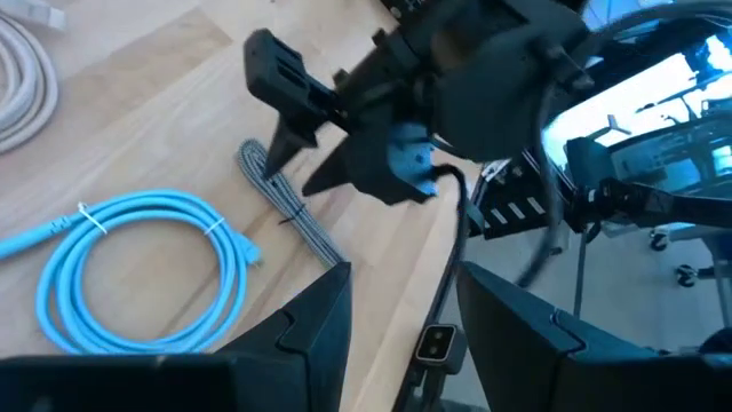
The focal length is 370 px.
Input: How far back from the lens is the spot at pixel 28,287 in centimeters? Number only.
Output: 24.8
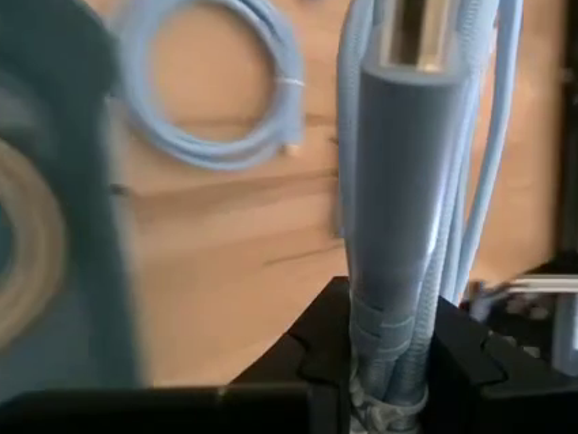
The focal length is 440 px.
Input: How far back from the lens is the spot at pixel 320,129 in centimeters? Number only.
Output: 38.1
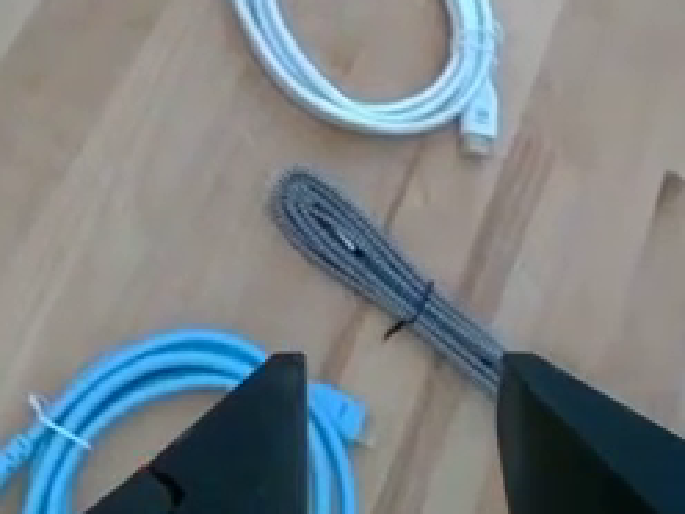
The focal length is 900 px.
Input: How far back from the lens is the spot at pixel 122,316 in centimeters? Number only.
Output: 37.7
